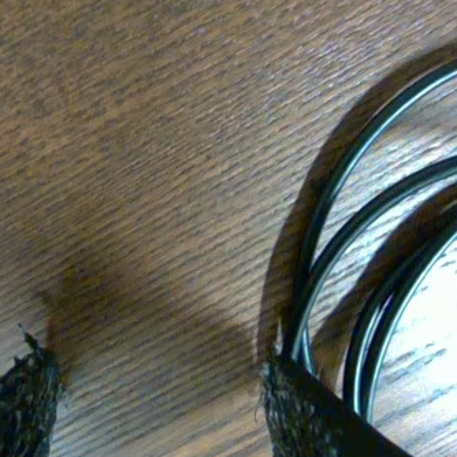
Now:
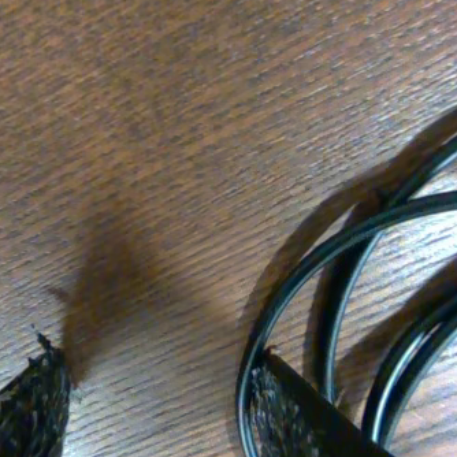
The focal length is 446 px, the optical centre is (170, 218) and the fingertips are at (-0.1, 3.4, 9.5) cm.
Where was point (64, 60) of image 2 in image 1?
out of view
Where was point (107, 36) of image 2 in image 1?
[8, 16]
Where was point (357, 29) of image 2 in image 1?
[241, 9]
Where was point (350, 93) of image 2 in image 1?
[240, 67]
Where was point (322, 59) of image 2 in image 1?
[211, 36]
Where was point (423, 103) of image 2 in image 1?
[305, 75]
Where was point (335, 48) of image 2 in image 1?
[223, 26]
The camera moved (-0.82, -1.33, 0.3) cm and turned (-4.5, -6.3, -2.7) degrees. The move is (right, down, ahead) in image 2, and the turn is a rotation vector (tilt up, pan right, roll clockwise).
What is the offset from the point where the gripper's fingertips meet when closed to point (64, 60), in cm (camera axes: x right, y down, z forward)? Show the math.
Same point in image 1: out of view, so can't triangulate
Estimated depth ≈ 8.2 cm
Right of the camera = (x - centre x) · depth / focal length = (64 - 170) · 8.2 / 446 = -1.9 cm
Down from the camera = (y - centre y) · depth / focal length = (60 - 218) · 8.2 / 446 = -2.9 cm
From the fingertips = (right, down, depth) - fingertips = (-1.9, -2.9, 8.2) - (-0.1, 3.4, 9.5) = (-1.8, -6.3, -1.3) cm
Would closing now pinch that exact spot? no
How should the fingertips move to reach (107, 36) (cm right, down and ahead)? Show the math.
Same point in image 1: (8, 16)
Lens distortion: small
Corrected for the turn = (8, 16) rotated by (4.5, 6.3, 2.7) degrees = (67, -27)
Shift in y = -27 - 36 = -63 px
Pixels from centre = -27 - 218 = -245 px
Depth = (focal length · move down - pixels from centre · move ahead) / shift = (446 · (-1.33) - (-245) · 0.3) / (-63) = (-593.18 - (-73.5)) / (-63) = -519.68 / (-63) = 8.2 cm
Right of the camera = (x - centre x) · depth / focal length = (107 - 170) · 8.2 / 446 = -1.2 cm
Down from the camera = (y - centre y) · depth / focal length = (36 - 218) · 8.2 / 446 = -3.3 cm
From the fingertips = (right, down, depth) - fingertips = (-1.2, -3.3, 8.2) - (-0.1, 3.4, 9.5) = (-1.1, -6.7, -1.3) cm
Would closing now pinch that exact spot? no
